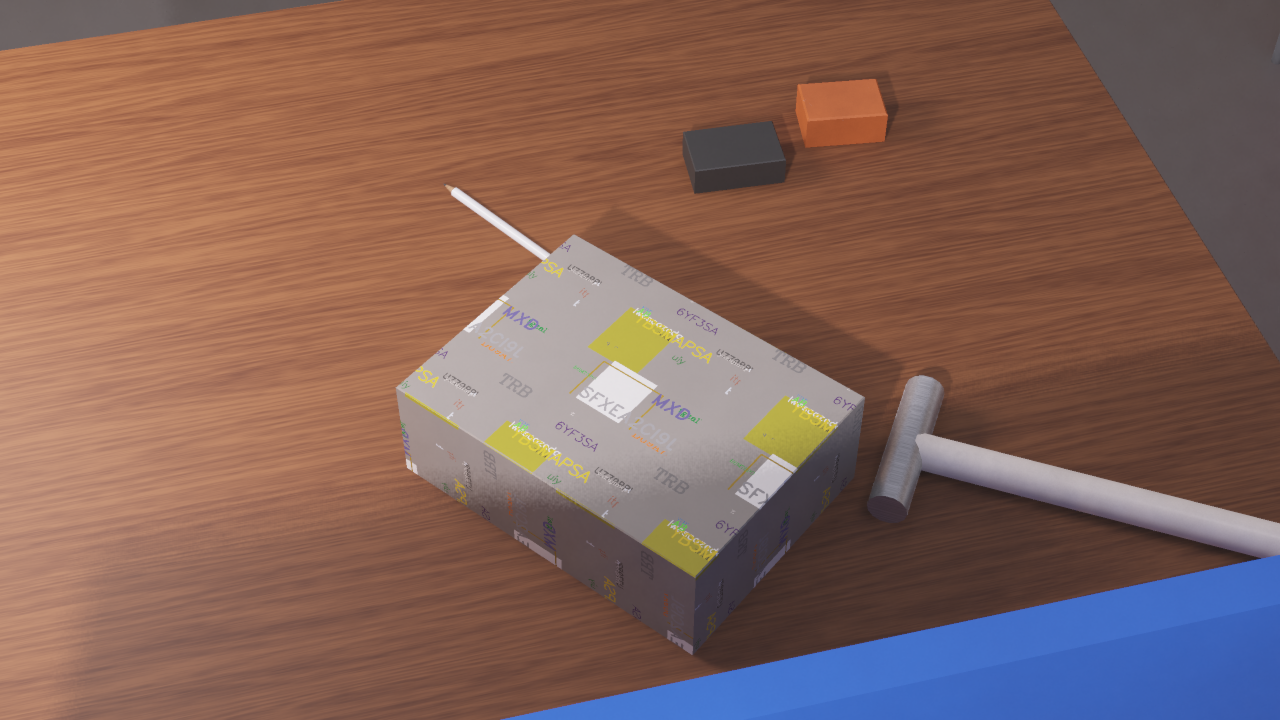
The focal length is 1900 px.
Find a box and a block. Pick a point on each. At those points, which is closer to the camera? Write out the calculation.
Box: pixel (631, 438), depth ~ 118.7 cm
Block: pixel (841, 113), depth ~ 147.6 cm
Comparison: 118.7 < 147.6
Closer: box
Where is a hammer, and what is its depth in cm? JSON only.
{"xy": [1043, 483], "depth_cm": 124.1}
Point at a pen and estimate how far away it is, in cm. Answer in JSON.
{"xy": [498, 222], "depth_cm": 142.7}
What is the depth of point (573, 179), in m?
1.469
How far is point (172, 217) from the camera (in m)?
1.440
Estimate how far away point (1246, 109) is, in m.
2.893
